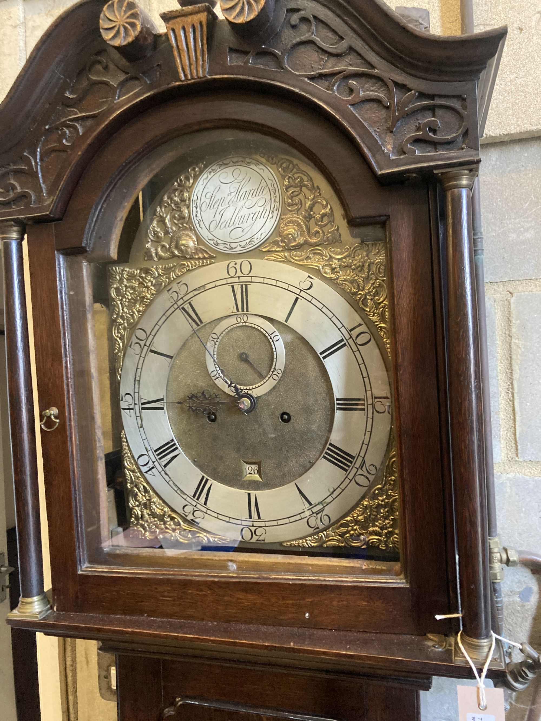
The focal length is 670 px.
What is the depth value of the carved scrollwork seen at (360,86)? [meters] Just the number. 0.708
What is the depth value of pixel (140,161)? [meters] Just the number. 0.794
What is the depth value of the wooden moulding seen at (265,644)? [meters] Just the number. 0.726
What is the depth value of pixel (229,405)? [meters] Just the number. 0.805
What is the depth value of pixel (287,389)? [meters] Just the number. 0.789
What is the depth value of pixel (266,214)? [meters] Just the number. 0.795
